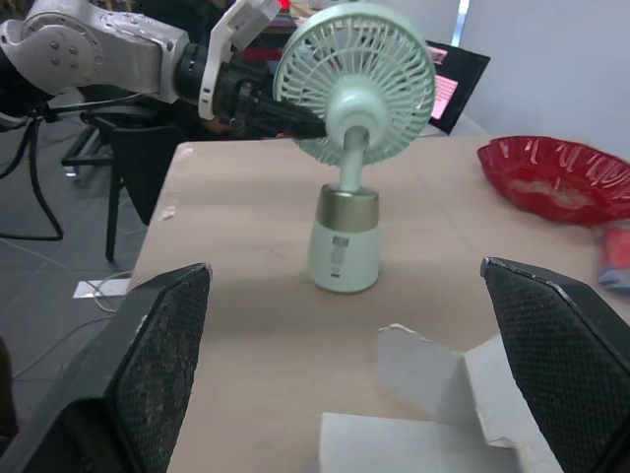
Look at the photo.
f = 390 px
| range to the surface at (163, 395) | 6.9 cm |
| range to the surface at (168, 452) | 7.2 cm |
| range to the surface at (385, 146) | 35.4 cm |
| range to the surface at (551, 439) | 7.2 cm |
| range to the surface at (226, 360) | 32.1 cm |
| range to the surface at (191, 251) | 43.6 cm |
